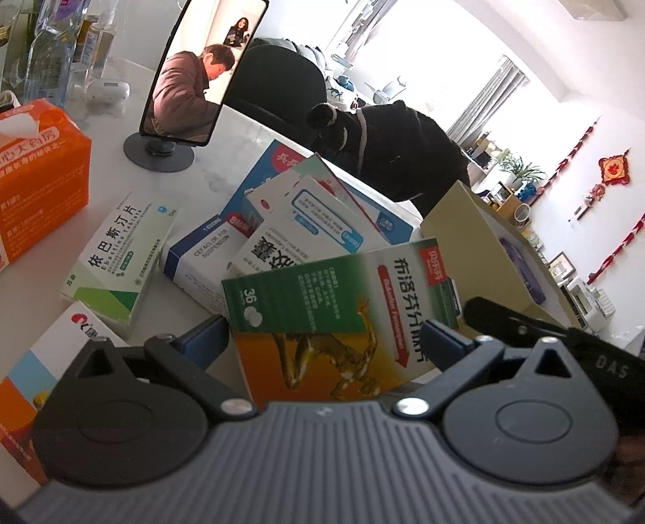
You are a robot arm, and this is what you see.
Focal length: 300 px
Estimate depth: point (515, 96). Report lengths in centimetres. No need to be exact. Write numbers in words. three hundred fifty-three centimetres
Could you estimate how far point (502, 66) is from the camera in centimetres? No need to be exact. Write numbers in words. three hundred thirty-four centimetres
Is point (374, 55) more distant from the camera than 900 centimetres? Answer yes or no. no
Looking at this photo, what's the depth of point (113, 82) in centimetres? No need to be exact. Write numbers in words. twenty-seven centimetres
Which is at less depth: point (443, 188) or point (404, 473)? point (404, 473)
